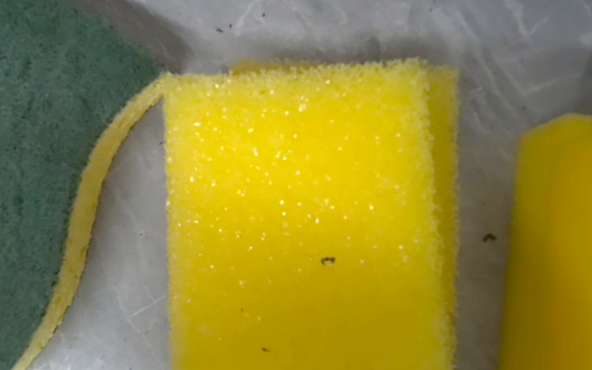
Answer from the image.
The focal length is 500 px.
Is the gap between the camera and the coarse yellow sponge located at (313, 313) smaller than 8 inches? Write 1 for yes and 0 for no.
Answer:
1
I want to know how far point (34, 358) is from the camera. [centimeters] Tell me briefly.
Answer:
From the lens, point (34, 358) is about 15.4 centimeters away.
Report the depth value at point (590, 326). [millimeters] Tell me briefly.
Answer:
In camera coordinates, point (590, 326) has a depth of 117 millimeters.
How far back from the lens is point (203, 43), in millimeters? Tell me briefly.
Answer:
In camera coordinates, point (203, 43) has a depth of 174 millimeters.
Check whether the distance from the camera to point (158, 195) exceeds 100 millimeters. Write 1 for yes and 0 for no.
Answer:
1
